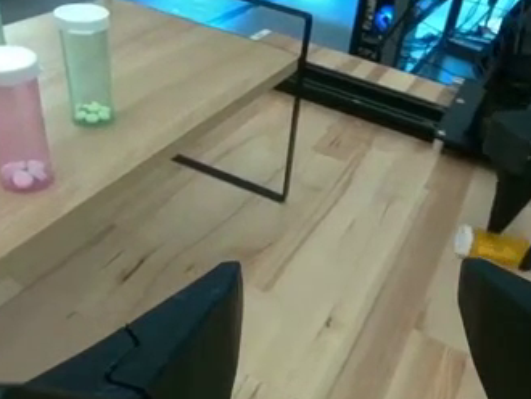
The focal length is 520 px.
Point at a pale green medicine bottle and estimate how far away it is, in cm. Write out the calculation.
Location: (81, 18)
Edges: (80, 3), (88, 125)
Size in the image = √((88 - 80)² + (125 - 3)²) = 122 px
Real size ≈ 6.5 cm
Depth = focal length · real size / size in the image = 520 · 6.5 / 122 = 27.7 cm
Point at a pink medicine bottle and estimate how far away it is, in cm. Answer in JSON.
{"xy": [2, 66], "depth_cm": 20.8}
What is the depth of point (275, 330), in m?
0.379
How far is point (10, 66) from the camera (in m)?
0.209
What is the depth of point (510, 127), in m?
0.407
